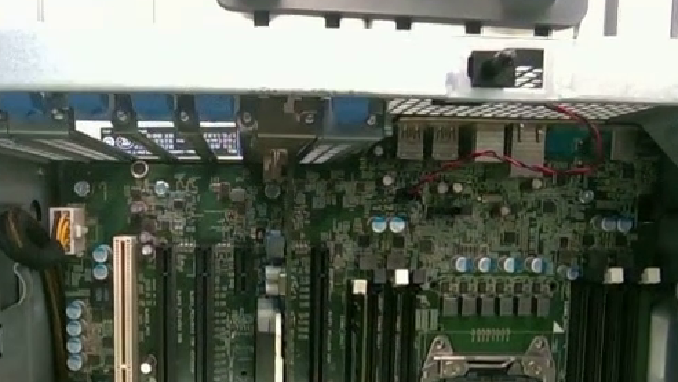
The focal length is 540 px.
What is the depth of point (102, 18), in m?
0.297
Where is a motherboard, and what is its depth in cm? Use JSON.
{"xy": [376, 297], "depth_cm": 28.8}
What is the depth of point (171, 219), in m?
0.288
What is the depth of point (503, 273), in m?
0.294
